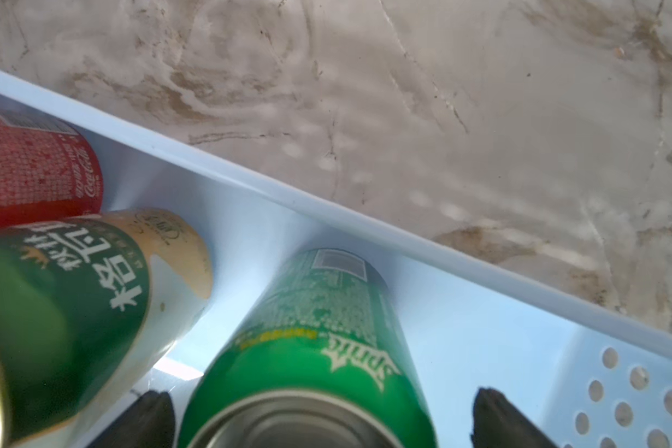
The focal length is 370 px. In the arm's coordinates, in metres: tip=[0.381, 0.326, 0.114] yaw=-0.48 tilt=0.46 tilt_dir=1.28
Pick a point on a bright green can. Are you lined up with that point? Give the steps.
Bright green can: at (305, 343)
Where the gripper would land: (325, 409)
Error right in the picture ~ -0.004 m
Error up in the picture ~ 0.019 m
Picture right, in the arm's axes = (cos(yaw), sin(yaw)) = (cos(-0.48), sin(-0.48)) = (0.887, -0.462)
Picture up, in the arm's axes = (-sin(yaw), cos(yaw)) = (0.462, 0.887)
Move = error right * picture right + error up * picture up = -0.004 * (0.887, -0.462) + 0.019 * (0.462, 0.887) = (0.005, 0.019) m
Target = tip + move = (0.381, 0.326) + (0.005, 0.019) = (0.386, 0.345) m
Length of the move = sqrt(0.005**2 + 0.019**2) = 0.01965 m
Lined up (within 0.02 m)? 0.01965 < 0.02, so yes
